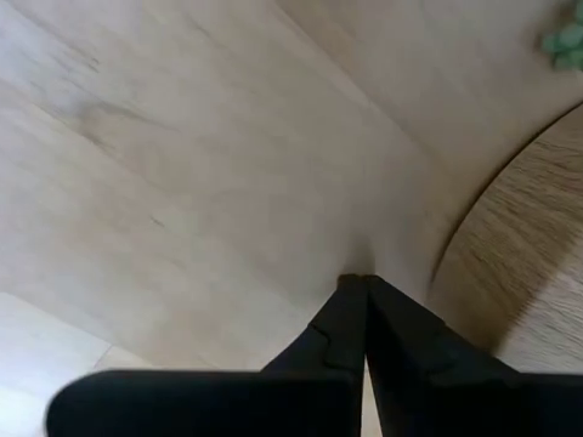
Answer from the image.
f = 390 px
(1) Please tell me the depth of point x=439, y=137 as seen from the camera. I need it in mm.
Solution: 87 millimetres
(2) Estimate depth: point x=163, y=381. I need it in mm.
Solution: 36 millimetres
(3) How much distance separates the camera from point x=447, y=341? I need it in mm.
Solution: 65 millimetres
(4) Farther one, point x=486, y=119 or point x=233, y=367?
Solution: point x=233, y=367
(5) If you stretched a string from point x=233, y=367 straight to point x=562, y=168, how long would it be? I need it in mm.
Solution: 99 millimetres
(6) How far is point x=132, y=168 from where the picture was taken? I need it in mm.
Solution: 85 millimetres
